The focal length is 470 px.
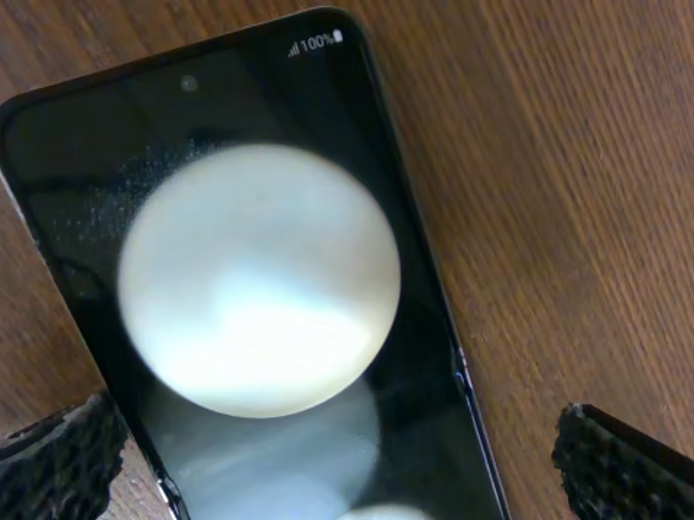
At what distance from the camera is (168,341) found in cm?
10.1

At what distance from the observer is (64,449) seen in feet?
0.250

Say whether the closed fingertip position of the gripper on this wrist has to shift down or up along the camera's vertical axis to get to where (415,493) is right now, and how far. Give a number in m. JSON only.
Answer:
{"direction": "down", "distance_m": 0.028}

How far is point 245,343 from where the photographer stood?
104 mm

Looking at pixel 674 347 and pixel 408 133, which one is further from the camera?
pixel 674 347

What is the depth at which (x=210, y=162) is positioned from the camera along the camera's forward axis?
10.0 cm

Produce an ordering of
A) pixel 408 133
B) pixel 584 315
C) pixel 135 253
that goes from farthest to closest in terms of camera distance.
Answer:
pixel 584 315 > pixel 408 133 > pixel 135 253

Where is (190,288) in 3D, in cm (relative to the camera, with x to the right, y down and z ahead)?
(-3.3, 0.6, 10.0)

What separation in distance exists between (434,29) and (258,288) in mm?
78

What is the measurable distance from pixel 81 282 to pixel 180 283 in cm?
2.0

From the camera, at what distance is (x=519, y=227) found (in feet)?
0.428

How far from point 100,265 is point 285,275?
3.8 centimetres

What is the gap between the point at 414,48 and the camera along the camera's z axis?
0.117 meters

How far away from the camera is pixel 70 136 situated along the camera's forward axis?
3.72 inches

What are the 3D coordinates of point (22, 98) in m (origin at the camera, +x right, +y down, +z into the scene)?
(-0.064, -0.032, 0.092)

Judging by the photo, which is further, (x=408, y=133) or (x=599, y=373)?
(x=599, y=373)

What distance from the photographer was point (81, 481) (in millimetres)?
82

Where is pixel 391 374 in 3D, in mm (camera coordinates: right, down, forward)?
(11, 28, 116)

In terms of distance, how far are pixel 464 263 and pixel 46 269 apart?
10.1cm

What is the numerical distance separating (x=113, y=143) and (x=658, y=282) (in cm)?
15.7

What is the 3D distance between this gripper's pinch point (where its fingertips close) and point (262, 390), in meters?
0.022

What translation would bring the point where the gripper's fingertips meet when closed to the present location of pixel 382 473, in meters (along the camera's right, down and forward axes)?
(0.010, 0.021, 0.024)

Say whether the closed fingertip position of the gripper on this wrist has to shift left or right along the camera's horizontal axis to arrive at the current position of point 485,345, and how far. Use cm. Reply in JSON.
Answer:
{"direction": "right", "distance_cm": 3.9}

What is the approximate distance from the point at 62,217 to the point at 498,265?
0.349 feet

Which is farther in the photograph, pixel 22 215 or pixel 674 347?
pixel 674 347

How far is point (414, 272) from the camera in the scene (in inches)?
4.50

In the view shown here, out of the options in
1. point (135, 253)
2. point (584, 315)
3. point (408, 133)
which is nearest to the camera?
point (135, 253)
